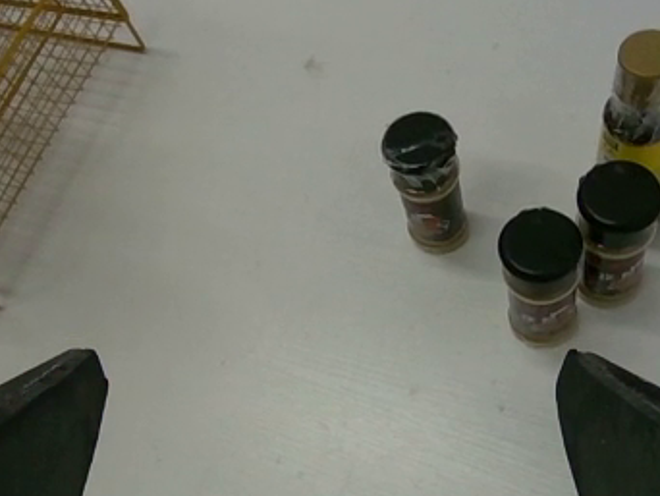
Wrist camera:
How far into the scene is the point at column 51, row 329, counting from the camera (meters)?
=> roughly 0.552 meters
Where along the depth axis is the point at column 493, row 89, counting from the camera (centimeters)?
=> roughly 54.6 centimeters
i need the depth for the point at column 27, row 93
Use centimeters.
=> roughly 66.1 centimeters
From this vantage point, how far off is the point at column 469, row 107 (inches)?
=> roughly 21.4 inches
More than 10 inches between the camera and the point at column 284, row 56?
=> yes
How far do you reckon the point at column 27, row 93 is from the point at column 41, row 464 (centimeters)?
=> roughly 60.8 centimeters
